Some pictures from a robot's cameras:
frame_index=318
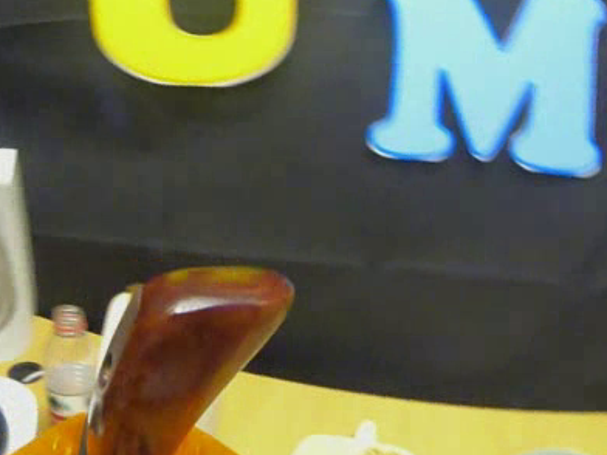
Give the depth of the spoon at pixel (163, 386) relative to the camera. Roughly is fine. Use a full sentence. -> The spoon at pixel (163, 386) is at a depth of 8 centimetres.
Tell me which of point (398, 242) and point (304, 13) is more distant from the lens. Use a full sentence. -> In this photo, of point (398, 242) and point (304, 13), the more distant one is point (398, 242).
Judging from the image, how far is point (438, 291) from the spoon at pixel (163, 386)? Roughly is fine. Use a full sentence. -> Measured in 3D, the distance from point (438, 291) to the spoon at pixel (163, 386) is 69 centimetres.
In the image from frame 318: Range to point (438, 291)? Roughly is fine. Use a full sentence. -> Point (438, 291) sits 72 centimetres from the camera.
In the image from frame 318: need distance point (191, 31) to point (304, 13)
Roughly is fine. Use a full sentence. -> Going straight from point (191, 31) to point (304, 13) covers 16 centimetres.
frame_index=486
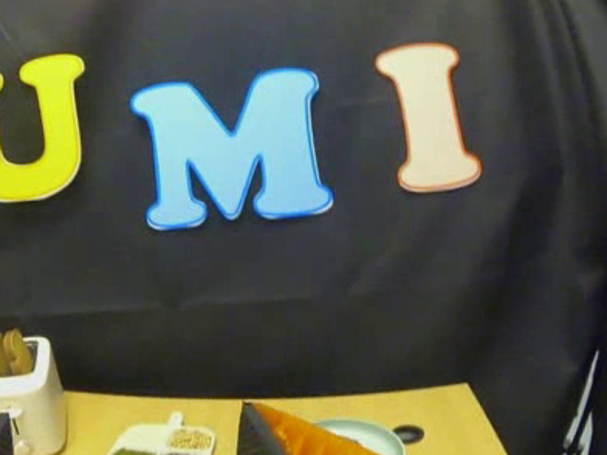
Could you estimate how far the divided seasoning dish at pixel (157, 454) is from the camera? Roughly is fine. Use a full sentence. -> Seen from the camera, the divided seasoning dish at pixel (157, 454) lies at a depth of 65 centimetres.
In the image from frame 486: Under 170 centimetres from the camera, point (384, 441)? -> yes
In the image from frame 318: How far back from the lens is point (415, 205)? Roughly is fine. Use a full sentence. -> Point (415, 205) has a depth from the camera of 69 centimetres.
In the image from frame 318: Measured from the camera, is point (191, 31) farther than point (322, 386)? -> no
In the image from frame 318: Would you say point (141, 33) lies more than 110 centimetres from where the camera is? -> no
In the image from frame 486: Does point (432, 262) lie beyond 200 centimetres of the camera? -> no
